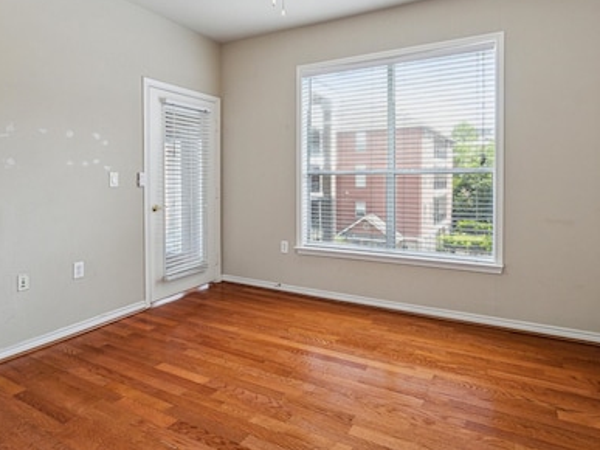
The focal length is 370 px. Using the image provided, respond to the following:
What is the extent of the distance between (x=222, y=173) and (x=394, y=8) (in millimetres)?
2458

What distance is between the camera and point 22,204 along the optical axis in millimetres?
2572

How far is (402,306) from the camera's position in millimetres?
3436

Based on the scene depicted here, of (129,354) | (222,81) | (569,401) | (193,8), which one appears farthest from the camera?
(222,81)

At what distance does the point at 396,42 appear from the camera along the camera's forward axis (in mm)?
3192

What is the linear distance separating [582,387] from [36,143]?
12.4 ft

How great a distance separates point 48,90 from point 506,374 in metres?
3.59

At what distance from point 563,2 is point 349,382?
301 cm

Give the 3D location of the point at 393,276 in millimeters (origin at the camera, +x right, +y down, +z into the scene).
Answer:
(843, 446, 3459)

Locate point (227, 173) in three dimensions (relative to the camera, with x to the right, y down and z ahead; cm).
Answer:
(-84, -62, 425)

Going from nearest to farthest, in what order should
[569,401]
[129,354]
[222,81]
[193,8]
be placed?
[569,401] < [129,354] < [193,8] < [222,81]

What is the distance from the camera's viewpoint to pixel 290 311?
3473 mm

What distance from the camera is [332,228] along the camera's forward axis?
3.83m

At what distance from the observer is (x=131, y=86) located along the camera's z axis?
125 inches

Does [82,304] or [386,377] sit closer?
[386,377]

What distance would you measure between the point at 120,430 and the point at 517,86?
11.0 ft

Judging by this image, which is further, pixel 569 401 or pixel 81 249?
pixel 81 249

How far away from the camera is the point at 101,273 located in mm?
3156

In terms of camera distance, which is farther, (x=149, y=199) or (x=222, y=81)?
(x=222, y=81)

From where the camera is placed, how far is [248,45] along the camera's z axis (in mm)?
3935

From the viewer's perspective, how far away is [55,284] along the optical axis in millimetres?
2835

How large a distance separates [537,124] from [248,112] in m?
2.72

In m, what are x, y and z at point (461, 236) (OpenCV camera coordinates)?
(1.36, 0.08, 3.19)
